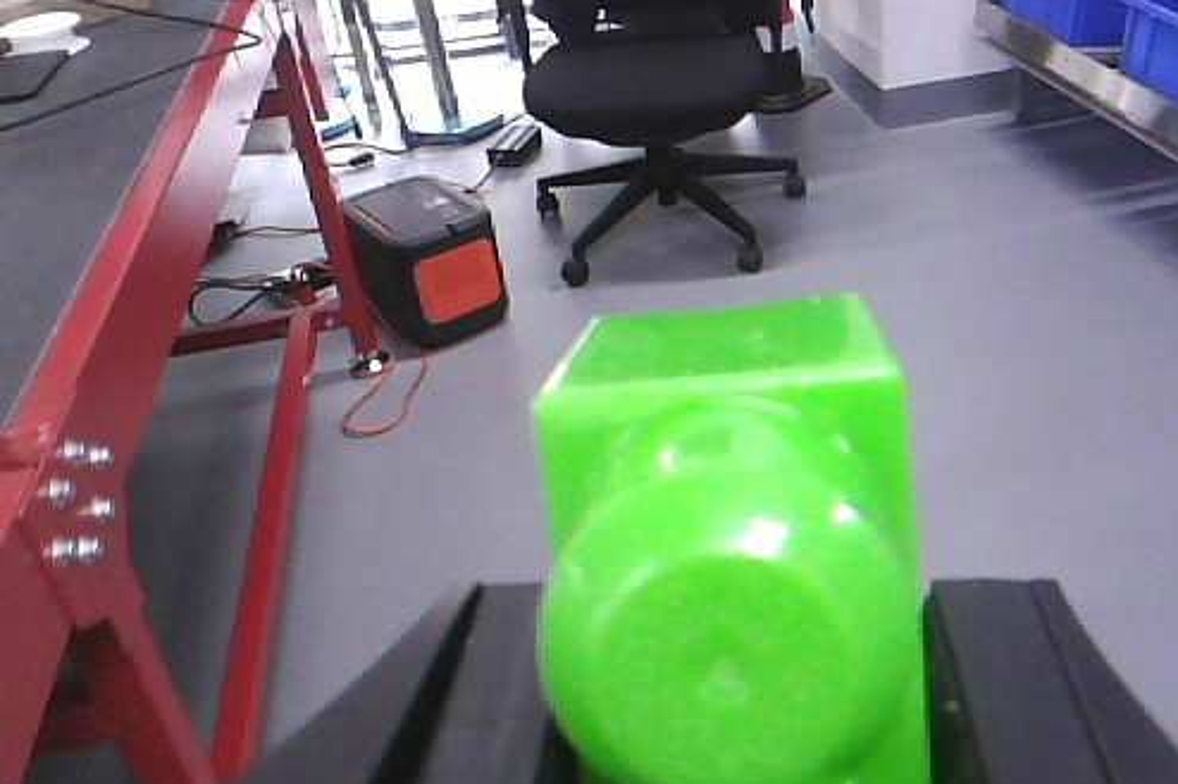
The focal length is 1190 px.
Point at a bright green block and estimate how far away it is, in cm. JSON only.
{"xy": [728, 518], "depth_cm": 8.6}
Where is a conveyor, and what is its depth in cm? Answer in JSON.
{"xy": [96, 137], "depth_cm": 130.8}
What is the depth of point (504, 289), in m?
2.417
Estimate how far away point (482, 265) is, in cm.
235.5
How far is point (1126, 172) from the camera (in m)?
2.810
